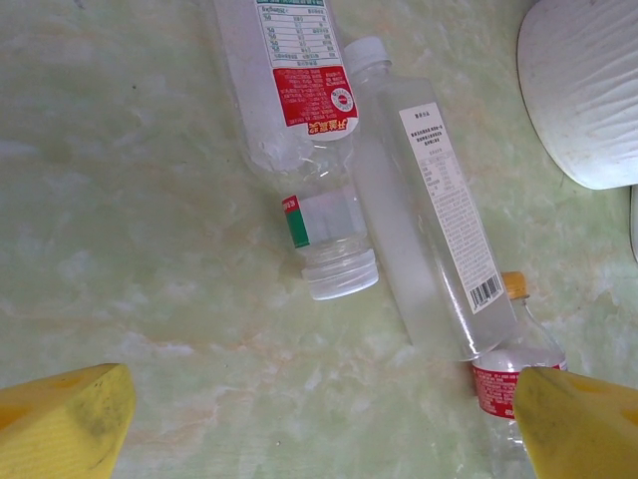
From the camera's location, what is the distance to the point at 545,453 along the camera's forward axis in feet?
0.278

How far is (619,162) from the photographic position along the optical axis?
0.360 meters

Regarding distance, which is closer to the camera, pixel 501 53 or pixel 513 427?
pixel 513 427

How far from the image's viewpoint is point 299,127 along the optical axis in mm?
185

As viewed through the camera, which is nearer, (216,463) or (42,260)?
(42,260)

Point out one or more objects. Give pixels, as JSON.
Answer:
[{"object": "red-and-green neck band", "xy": [296, 223]}]

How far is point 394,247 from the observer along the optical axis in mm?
248

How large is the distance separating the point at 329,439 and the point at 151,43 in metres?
0.250

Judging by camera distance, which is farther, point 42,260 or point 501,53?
point 501,53

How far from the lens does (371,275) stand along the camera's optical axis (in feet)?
0.693

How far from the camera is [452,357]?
240mm

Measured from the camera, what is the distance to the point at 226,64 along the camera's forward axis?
0.197 meters

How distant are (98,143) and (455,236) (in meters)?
0.199

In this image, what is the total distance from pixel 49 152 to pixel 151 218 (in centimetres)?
5.4

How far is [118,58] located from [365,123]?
0.457 ft

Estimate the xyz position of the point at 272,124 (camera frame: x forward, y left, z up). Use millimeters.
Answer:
(185, 22, 54)

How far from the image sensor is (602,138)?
34.9cm

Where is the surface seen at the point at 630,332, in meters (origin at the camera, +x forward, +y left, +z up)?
(0.426, -0.342, -0.103)
